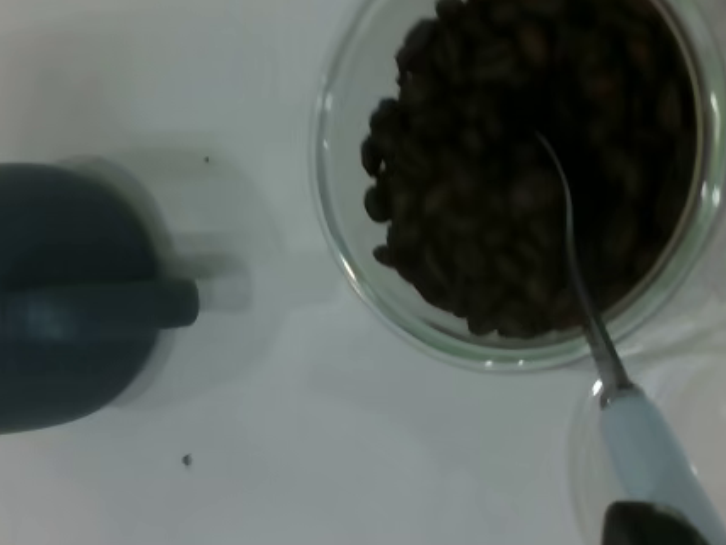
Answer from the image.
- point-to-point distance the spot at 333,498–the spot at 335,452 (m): 0.015
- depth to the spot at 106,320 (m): 0.297
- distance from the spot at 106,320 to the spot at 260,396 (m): 0.064
